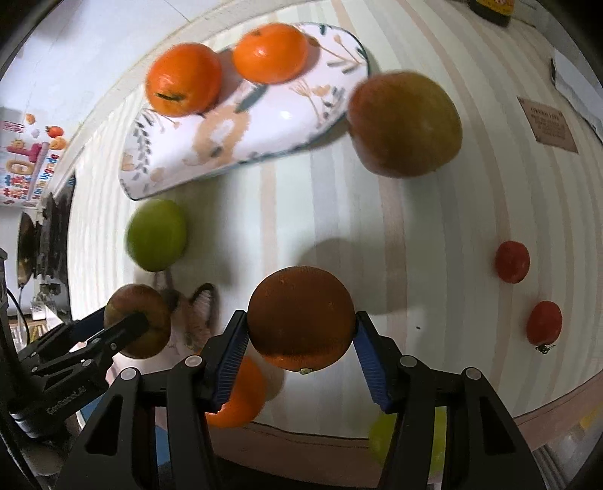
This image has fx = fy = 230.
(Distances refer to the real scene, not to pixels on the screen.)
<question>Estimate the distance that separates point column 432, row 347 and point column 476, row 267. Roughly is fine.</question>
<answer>around 2 inches</answer>
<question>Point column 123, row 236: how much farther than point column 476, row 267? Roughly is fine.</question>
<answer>around 4 inches</answer>
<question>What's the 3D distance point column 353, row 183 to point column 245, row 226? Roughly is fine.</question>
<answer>around 3 inches</answer>
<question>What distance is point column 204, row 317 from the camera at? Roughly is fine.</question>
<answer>around 7 inches</answer>
